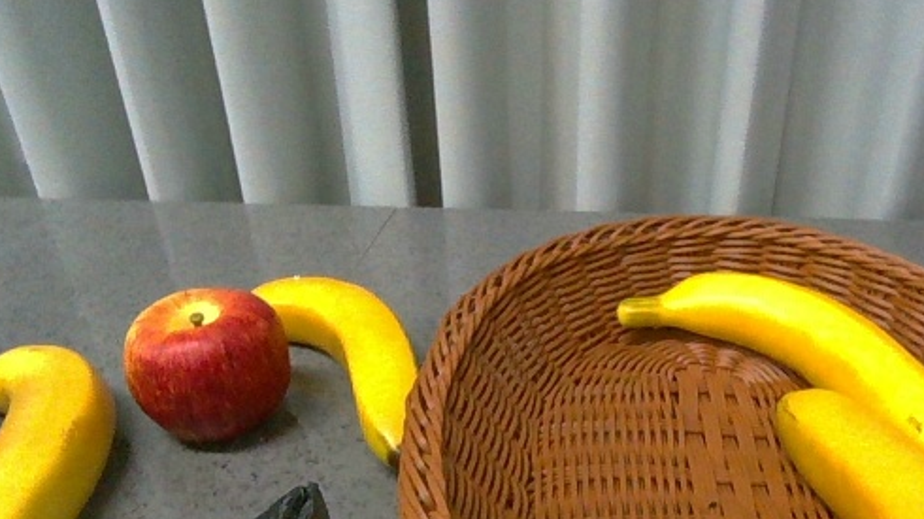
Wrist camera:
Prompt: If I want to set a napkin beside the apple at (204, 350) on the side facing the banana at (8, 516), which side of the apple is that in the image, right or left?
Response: left

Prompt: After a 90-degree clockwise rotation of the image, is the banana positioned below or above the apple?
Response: above

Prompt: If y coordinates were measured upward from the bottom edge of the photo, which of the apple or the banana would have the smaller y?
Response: the banana

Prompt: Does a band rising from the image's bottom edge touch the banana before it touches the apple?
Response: yes

